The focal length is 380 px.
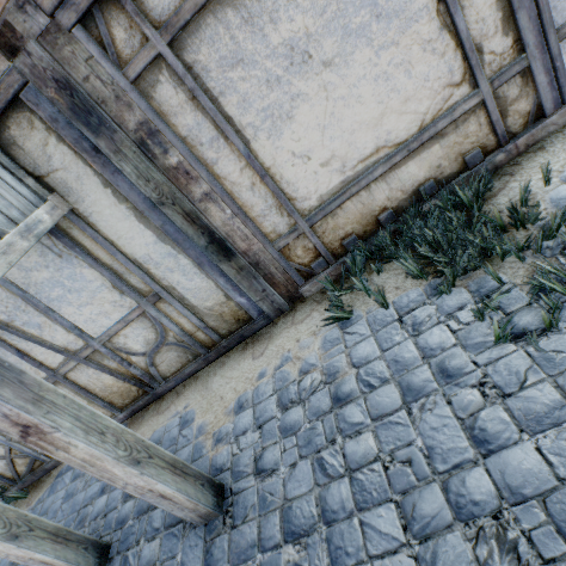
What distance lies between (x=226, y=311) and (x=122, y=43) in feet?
7.83

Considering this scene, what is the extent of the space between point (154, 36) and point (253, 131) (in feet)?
3.01

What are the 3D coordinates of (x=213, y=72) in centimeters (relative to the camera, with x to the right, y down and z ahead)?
(-52, -155, 299)

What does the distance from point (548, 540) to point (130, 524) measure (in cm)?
326

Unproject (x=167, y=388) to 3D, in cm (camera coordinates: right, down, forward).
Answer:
(-139, 129, 449)

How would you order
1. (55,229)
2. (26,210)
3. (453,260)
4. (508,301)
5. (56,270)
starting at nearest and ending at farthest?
(508,301) < (453,260) < (26,210) < (55,229) < (56,270)

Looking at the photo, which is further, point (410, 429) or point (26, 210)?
point (26, 210)

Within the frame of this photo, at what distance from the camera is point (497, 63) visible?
10.3 ft

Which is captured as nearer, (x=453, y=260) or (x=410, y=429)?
(x=410, y=429)

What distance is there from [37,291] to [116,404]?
1704 mm

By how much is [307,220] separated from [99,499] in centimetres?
365

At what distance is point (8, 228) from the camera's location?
8.54 feet

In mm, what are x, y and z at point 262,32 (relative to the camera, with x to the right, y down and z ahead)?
(-153, -1770, 2899)

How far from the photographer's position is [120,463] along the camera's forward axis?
2302mm

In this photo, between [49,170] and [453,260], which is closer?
[453,260]

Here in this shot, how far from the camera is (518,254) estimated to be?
2.64 m

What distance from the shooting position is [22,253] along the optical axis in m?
2.49

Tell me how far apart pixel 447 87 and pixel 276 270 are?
2.09 metres

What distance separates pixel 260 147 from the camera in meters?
3.29

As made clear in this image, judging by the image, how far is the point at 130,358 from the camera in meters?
4.27

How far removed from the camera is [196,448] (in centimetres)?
346

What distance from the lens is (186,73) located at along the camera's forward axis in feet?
9.66

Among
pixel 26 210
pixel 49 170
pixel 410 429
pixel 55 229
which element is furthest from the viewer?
pixel 55 229
